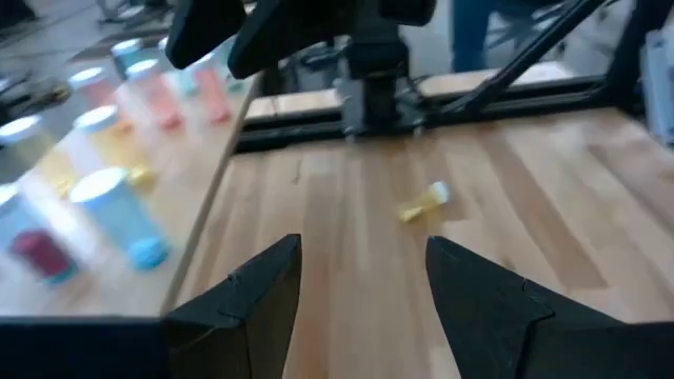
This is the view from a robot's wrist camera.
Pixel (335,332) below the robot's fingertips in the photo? Yes
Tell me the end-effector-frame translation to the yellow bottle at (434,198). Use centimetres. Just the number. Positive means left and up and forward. -10.2, -9.0, 28.3
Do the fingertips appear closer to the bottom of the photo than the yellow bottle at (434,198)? Yes
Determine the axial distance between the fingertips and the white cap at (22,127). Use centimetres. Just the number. 14.6
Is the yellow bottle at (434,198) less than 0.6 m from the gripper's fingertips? Yes
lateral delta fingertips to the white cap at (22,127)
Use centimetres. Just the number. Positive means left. 23.7
